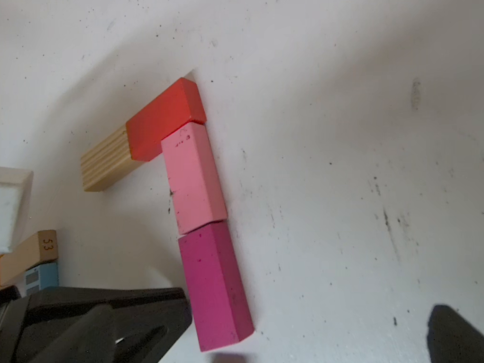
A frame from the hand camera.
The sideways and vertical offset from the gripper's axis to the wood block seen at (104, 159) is 127 mm to the left and 31 mm down.
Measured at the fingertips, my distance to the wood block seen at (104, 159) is 202 mm.
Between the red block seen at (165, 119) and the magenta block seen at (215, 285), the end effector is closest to the magenta block.
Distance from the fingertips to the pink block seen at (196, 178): 115 mm.
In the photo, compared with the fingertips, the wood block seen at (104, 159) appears higher.
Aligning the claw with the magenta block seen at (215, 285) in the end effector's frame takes 29 mm to the left and 60 mm down.
